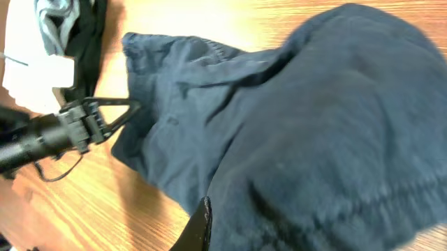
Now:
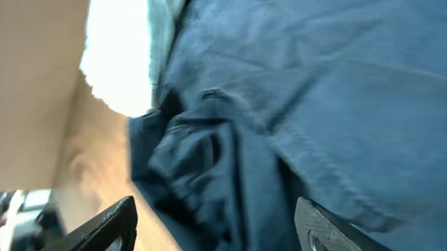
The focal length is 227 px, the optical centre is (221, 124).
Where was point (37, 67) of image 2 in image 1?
out of view
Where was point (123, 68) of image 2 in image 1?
[37, 80]
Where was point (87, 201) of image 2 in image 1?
[21, 195]
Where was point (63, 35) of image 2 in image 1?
out of view
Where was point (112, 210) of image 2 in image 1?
on the gripper
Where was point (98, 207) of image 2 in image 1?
[31, 195]
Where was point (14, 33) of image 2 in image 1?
out of view
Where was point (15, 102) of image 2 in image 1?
out of view
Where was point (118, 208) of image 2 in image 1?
on the gripper
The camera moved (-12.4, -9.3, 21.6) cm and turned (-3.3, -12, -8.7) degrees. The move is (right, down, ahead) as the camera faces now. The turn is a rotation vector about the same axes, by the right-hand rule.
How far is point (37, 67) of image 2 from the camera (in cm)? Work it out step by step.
Same point in image 1: out of view, so can't triangulate
Depth ≈ 58.9 cm
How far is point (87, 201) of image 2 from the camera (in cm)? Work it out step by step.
Same point in image 1: (21, 195)
Lens distortion: small
With the camera's turn undone = (21, 195) rotated by (3.3, 12, 8.7) degrees = (89, 149)
Parallax in y = 149 - 201 = -52 px
Pixels from centre = 149 - 124 = 25 px
Depth = (focal length × move down - pixels from centre × move ahead) / parallax = (227 × (-9.3) - 25 × 21.6) / (-52) = (-2111.1 - 540) / (-52) = -2651.1 / (-52) = 51.0 cm
